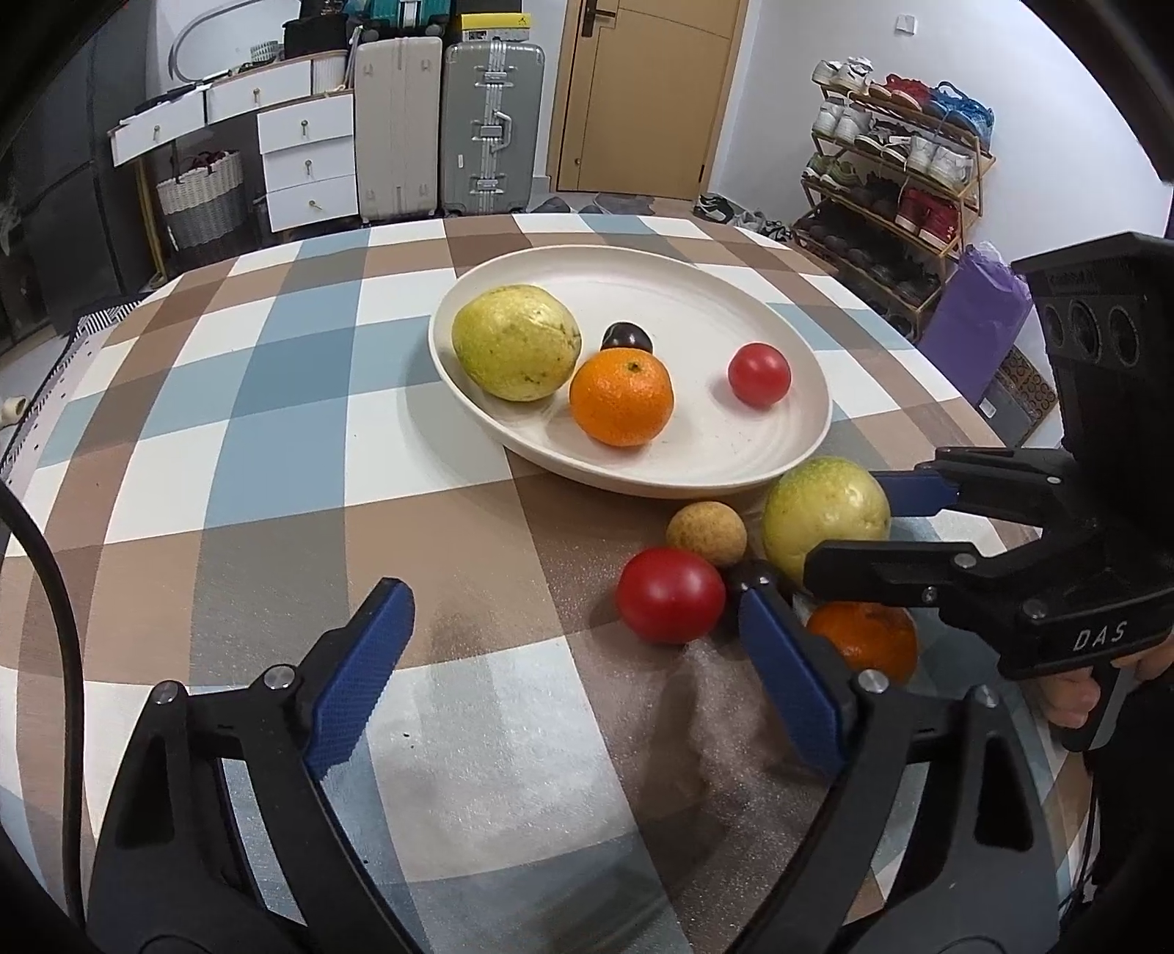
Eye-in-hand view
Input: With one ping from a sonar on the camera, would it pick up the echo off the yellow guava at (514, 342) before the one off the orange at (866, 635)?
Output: no
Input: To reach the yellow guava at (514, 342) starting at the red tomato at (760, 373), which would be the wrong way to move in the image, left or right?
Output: right
